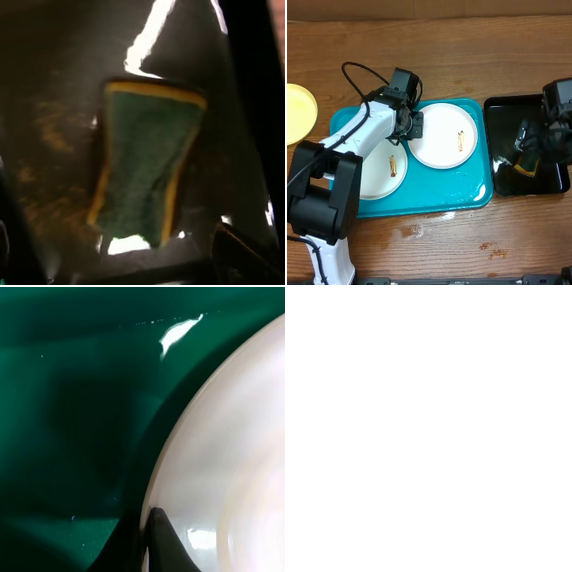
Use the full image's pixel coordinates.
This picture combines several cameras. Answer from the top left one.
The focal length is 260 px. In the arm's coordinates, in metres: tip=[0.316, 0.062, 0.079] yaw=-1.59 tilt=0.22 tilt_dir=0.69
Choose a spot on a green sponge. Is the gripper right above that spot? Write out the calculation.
Green sponge: at (144, 161)
Spot straight below the gripper: (123, 175)
Offset right in the image ≈ 0.012 m
Offset up in the image ≈ 0.009 m
Image right, in the arm's axes = (cos(yaw), sin(yaw)) = (cos(-1.59), sin(-1.59)) = (-0.019, -1.000)
Image up, in the arm's axes = (-sin(yaw), cos(yaw)) = (1.000, -0.019)
Move = offset right * image right + offset up * image up = 0.012 * (-0.019, -1.000) + 0.009 * (1.000, -0.019) = (0.009, -0.012) m
Target = tip + move = (0.316, 0.062) + (0.009, -0.012) = (0.325, 0.050) m
Distance to move = sqrt(0.009^2 + (-0.012)^2) = 0.015 m
Lined up (within 0.02 m)? 0.015 < 0.02, so yes
